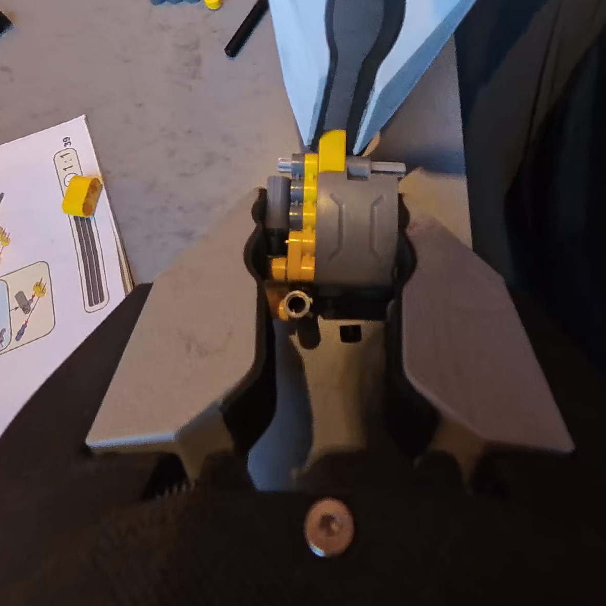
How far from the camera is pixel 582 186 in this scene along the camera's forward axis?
0.634 ft

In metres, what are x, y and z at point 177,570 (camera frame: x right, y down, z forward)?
(-0.014, 0.028, 0.053)

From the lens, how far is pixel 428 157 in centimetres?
15.2

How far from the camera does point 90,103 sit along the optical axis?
169mm

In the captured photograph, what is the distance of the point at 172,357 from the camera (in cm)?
8.1

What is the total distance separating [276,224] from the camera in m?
0.123

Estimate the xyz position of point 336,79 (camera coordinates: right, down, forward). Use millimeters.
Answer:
(14, -94, 159)

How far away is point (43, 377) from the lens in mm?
151

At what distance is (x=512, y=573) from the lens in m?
0.050

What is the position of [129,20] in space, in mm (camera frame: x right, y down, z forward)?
(-76, -126, 170)

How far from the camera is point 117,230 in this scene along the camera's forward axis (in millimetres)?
162

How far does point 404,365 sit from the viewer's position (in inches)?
2.99
